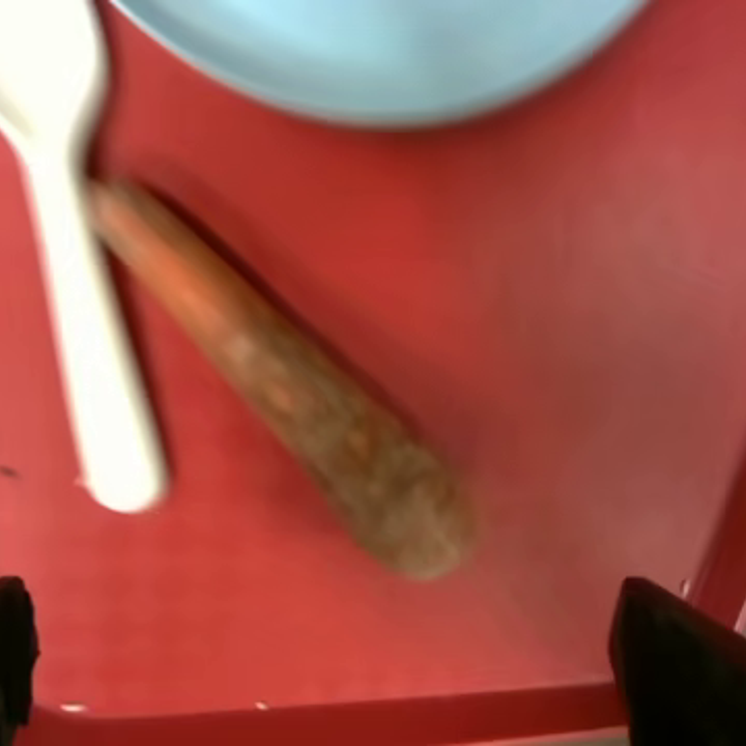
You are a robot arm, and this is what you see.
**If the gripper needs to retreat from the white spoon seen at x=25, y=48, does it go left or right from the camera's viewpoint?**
right

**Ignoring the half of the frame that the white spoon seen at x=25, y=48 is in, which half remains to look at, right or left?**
right

